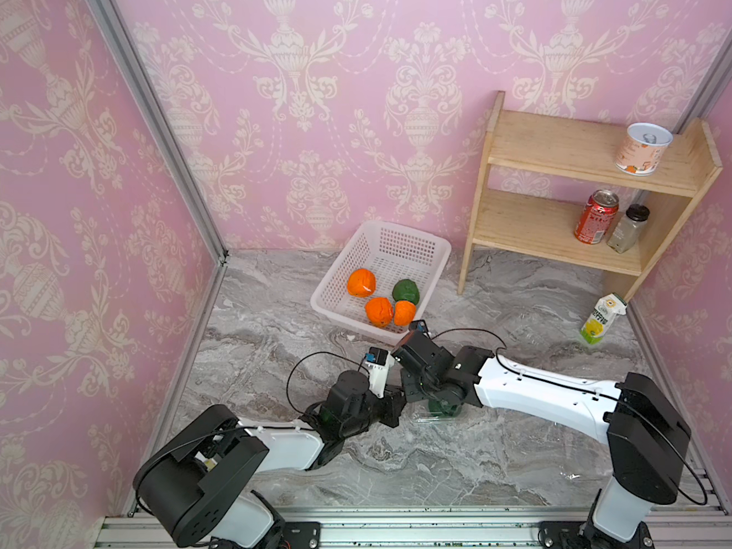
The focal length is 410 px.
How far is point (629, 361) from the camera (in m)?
0.997
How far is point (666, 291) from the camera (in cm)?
104.3
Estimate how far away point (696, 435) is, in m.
0.932
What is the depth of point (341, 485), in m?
0.826
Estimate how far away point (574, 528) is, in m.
0.764
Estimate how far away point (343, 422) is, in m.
0.693
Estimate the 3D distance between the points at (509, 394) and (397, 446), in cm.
40.1
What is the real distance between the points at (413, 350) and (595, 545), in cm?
42.8
